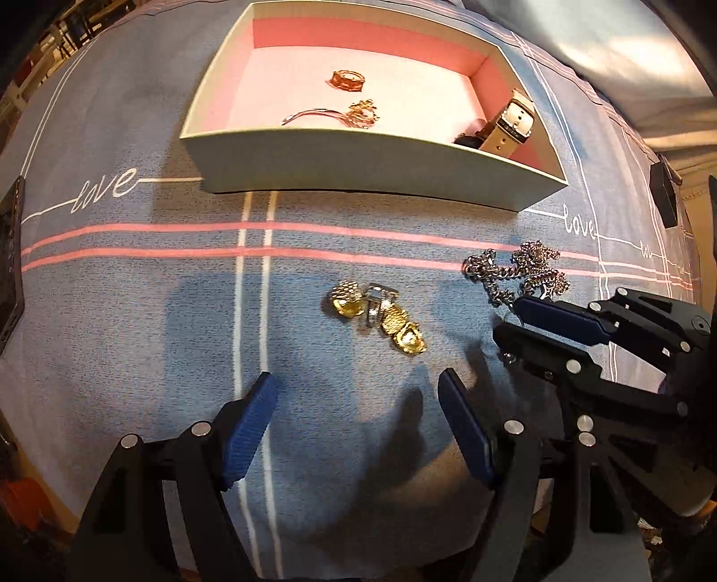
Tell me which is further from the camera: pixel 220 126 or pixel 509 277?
pixel 509 277

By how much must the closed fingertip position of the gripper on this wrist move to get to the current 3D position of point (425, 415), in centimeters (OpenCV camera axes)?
(3.5, 2.4, 0.1)

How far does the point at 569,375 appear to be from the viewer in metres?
0.085

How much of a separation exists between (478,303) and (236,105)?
0.194 metres

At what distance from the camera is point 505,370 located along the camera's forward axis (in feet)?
0.476

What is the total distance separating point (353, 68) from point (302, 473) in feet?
0.860

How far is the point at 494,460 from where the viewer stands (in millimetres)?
63

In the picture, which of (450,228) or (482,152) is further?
(450,228)

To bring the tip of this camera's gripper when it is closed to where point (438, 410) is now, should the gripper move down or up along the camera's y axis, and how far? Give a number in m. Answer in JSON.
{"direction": "down", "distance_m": 0.023}

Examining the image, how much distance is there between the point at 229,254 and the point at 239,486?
0.116 m

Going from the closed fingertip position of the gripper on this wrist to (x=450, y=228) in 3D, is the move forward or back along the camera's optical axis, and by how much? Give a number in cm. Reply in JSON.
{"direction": "forward", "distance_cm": 1.9}

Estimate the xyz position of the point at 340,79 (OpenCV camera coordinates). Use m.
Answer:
(-0.012, -0.149, 0.139)

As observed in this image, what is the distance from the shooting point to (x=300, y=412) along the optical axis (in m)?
0.119

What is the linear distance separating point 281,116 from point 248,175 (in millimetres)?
57

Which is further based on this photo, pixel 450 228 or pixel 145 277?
pixel 450 228

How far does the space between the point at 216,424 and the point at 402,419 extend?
0.089 metres

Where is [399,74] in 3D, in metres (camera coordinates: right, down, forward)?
(0.032, -0.175, 0.158)

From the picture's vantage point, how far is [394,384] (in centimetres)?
13.1

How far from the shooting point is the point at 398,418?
128 mm

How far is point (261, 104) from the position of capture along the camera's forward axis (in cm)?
13.3

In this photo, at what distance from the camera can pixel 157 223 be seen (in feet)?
0.373

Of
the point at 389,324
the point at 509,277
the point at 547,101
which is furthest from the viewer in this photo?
the point at 547,101

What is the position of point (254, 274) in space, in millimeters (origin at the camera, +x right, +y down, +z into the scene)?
(-50, -13, 125)

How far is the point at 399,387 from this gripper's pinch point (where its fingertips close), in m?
0.022

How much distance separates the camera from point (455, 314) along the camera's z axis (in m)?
0.144

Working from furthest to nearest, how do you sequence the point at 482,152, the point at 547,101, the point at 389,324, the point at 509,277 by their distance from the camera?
the point at 547,101 → the point at 509,277 → the point at 389,324 → the point at 482,152

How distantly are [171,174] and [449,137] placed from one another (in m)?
0.179
